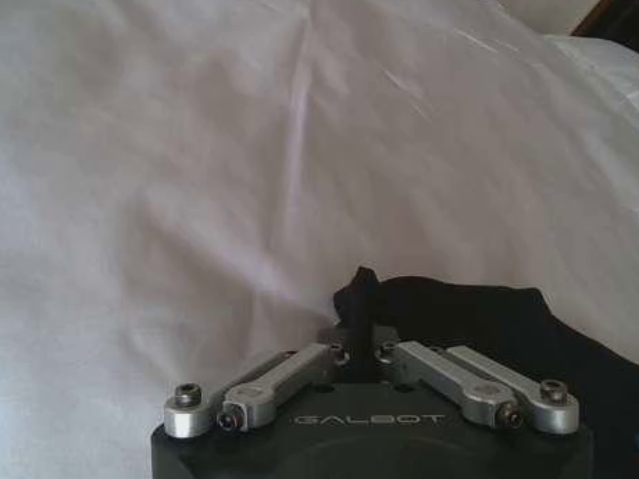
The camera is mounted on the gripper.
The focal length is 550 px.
Input: Figure out whether the black fabric at (x=529, y=336) or the spot at pixel (x=43, y=415) is nearer the camera.
(A) the spot at pixel (x=43, y=415) (B) the black fabric at (x=529, y=336)
Output: A
Input: Figure out whether the spot at pixel (x=297, y=104) or the spot at pixel (x=614, y=57) is nearer the camera.
(A) the spot at pixel (x=614, y=57) (B) the spot at pixel (x=297, y=104)
Output: B
Input: Figure out whether the spot at pixel (x=317, y=224) or the spot at pixel (x=375, y=93) is nearer the camera.
(A) the spot at pixel (x=317, y=224) (B) the spot at pixel (x=375, y=93)
Output: A
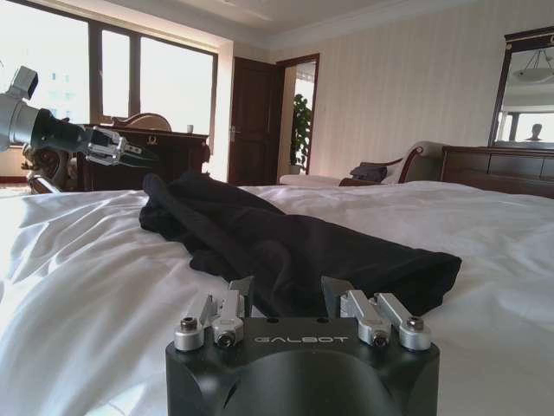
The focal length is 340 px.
Input: Figure out whether the spot at pixel (x=342, y=33) or the rumpled shirt at (x=286, y=243) is nearer the camera.
(A) the spot at pixel (x=342, y=33) (B) the rumpled shirt at (x=286, y=243)
Output: B
Input: Figure out whether the spot at pixel (x=272, y=102) or the spot at pixel (x=439, y=299) is nearer the camera.
(A) the spot at pixel (x=439, y=299) (B) the spot at pixel (x=272, y=102)
Output: A
Input: Figure out whether the spot at pixel (x=539, y=246) or the spot at pixel (x=479, y=276) is nearer the camera.
(A) the spot at pixel (x=479, y=276) (B) the spot at pixel (x=539, y=246)
Output: A
